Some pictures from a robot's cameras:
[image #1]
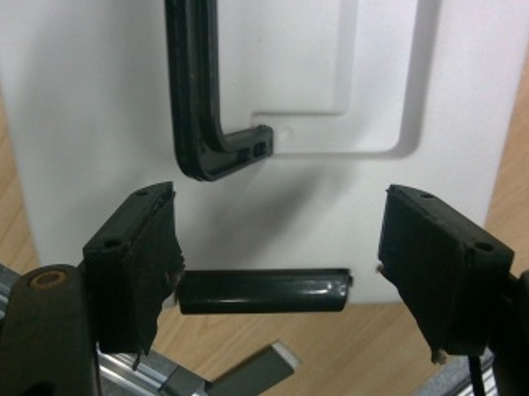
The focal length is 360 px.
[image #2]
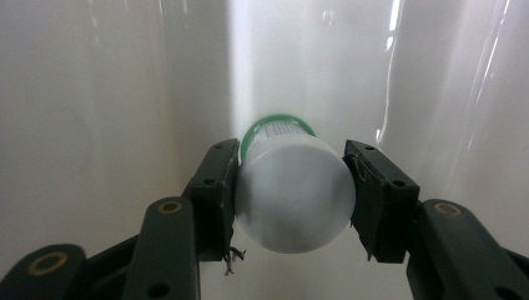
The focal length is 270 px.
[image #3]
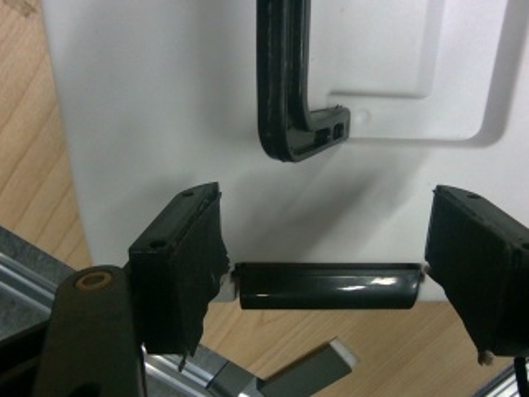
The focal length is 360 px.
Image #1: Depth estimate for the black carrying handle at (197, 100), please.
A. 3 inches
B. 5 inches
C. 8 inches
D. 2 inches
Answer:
A
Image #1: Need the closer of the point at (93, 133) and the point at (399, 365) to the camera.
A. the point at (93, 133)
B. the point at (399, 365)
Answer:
A
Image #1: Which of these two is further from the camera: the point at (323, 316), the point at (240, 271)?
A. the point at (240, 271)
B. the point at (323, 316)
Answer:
B
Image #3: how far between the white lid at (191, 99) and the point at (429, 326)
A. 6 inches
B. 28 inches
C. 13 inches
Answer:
A
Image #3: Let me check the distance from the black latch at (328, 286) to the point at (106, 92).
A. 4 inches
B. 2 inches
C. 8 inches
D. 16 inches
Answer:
A
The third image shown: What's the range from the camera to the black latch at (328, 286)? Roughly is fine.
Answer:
5 inches
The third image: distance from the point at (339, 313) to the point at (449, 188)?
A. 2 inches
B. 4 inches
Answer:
B
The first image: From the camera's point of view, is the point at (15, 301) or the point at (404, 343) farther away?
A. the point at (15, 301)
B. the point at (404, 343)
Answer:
B
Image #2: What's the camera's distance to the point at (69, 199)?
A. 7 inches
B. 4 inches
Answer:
A
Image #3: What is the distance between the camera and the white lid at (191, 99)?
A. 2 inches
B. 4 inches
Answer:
B
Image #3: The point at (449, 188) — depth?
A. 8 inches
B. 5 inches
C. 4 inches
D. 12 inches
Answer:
C
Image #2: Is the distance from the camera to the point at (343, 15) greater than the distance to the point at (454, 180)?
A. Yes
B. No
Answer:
B
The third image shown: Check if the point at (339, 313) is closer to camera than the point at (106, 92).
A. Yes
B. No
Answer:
B
